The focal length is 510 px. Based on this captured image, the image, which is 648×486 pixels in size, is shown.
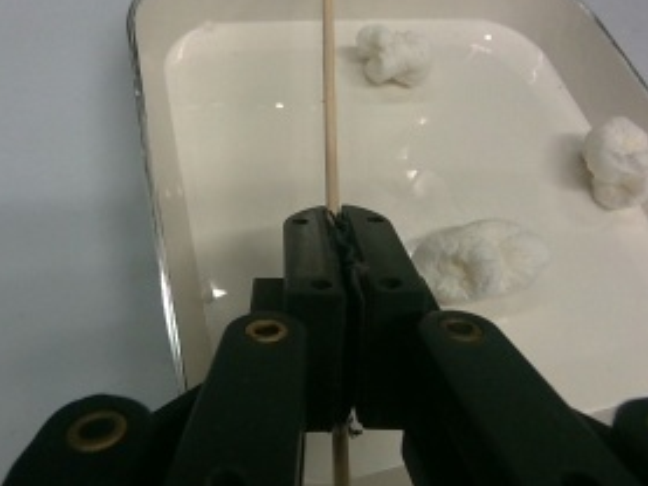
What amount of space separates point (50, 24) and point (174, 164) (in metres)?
0.066

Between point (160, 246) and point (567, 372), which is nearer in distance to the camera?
point (160, 246)

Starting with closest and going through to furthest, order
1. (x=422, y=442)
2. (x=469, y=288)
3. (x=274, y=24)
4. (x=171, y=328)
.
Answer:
1. (x=422, y=442)
2. (x=171, y=328)
3. (x=469, y=288)
4. (x=274, y=24)

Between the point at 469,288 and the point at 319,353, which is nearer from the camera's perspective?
the point at 319,353

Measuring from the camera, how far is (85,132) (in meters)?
0.131

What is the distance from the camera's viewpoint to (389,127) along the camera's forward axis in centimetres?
15.3

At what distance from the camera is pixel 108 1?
0.155 meters

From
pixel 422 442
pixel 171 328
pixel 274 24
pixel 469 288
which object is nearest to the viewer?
pixel 422 442

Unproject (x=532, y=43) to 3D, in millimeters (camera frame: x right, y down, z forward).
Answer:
(74, -72, 186)

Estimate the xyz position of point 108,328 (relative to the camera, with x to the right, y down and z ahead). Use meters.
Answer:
(-0.048, 0.019, 0.110)

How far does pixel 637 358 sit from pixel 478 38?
114 millimetres

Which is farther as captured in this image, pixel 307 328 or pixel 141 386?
pixel 141 386

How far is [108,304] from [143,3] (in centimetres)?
8.1

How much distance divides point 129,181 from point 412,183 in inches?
3.03

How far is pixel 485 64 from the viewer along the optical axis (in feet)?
0.578

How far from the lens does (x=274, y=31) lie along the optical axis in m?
0.160

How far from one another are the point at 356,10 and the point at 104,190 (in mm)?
102

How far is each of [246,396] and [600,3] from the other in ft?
0.756

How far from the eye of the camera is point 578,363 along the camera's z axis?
131 mm

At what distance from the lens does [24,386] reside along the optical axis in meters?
0.100

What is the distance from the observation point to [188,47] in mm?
150

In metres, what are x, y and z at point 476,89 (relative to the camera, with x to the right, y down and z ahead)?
(0.049, -0.050, 0.169)

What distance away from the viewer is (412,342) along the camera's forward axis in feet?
0.239
